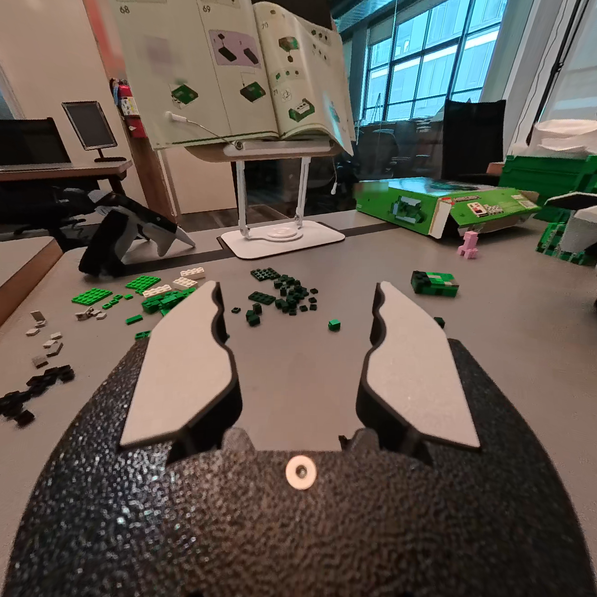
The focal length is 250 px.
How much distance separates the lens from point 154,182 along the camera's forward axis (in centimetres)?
207.6

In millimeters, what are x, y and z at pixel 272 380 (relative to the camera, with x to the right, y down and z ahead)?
(-22, 69, 210)

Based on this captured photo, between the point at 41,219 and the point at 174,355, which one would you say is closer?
the point at 174,355

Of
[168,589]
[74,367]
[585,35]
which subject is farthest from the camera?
[585,35]

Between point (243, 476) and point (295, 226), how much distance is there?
551 mm

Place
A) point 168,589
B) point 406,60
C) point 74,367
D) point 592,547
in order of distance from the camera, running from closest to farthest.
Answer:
point 168,589 < point 592,547 < point 74,367 < point 406,60

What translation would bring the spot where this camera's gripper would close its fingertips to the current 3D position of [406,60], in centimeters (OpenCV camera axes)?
(200.1, -440.0, 449.5)

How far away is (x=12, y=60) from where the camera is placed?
2372 millimetres

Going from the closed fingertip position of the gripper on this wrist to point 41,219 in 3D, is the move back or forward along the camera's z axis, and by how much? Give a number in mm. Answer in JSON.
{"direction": "forward", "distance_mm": 1307}

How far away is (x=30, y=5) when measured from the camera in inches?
89.56

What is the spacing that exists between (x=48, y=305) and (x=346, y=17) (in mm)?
6664

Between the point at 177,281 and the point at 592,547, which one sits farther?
the point at 177,281

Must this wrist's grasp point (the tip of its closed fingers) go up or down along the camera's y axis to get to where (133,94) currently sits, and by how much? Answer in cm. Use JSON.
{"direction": "up", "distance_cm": 24.1}

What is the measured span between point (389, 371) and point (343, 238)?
45.9 centimetres

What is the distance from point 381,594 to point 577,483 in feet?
0.635

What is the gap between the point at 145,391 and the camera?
0.069 m

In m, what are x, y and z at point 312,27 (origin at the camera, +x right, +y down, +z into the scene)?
(0.024, -0.455, 0.421)

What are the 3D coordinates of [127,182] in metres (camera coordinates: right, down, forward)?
(-2.062, -1.397, 3.029)

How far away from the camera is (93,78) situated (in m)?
2.631

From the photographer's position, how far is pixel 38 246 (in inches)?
16.41

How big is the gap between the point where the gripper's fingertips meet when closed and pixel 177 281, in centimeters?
25.8

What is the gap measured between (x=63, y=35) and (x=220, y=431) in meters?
4.168

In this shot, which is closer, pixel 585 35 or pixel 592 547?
pixel 592 547

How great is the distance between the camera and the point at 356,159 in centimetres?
353.7

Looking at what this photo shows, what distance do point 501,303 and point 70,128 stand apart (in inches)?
157.82

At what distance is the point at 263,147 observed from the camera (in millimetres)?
384

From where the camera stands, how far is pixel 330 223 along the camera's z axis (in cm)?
61.1
